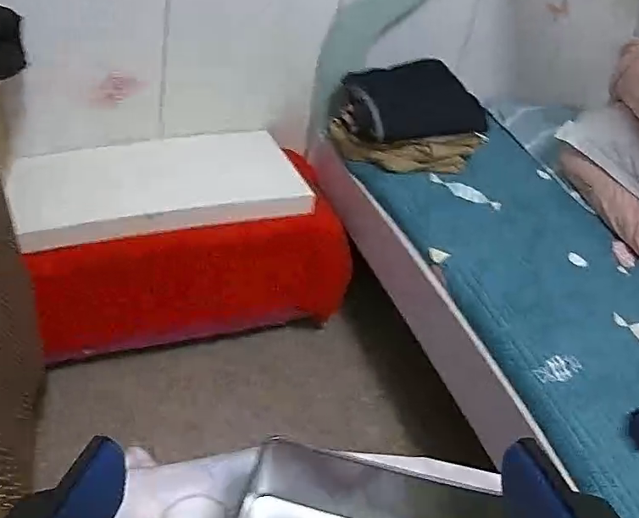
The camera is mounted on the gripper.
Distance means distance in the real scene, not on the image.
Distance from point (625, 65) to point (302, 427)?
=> around 1201 millimetres
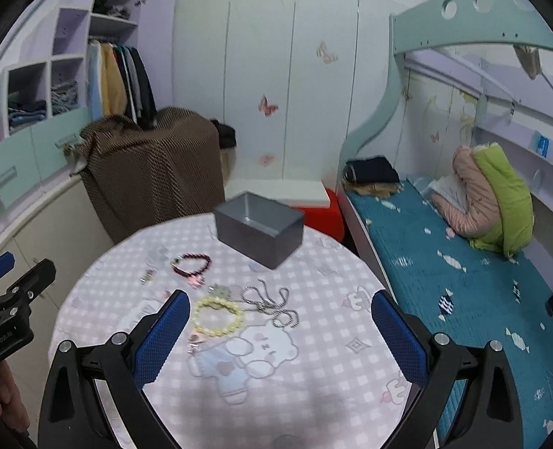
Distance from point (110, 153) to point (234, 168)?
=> around 901 millimetres
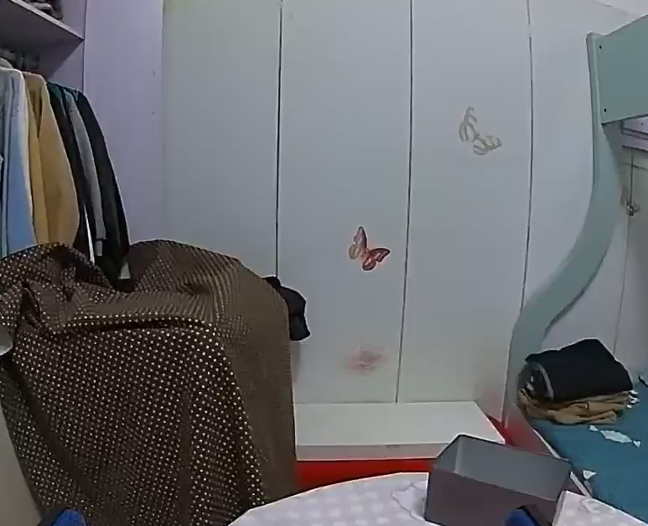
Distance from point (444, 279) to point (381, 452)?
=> around 581 millimetres
